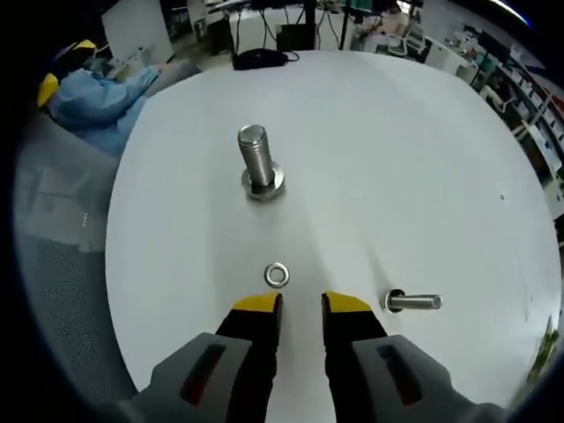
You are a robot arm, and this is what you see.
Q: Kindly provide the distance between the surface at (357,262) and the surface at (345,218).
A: 3.8 cm.
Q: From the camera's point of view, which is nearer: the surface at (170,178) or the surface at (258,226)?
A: The surface at (258,226).
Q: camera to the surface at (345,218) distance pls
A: 15.4 cm.
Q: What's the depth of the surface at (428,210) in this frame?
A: 15.6 cm.
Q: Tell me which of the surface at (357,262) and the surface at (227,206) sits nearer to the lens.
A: The surface at (357,262).
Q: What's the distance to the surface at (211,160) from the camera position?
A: 18.3 cm.
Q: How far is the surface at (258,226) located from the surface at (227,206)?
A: 3.6 cm.
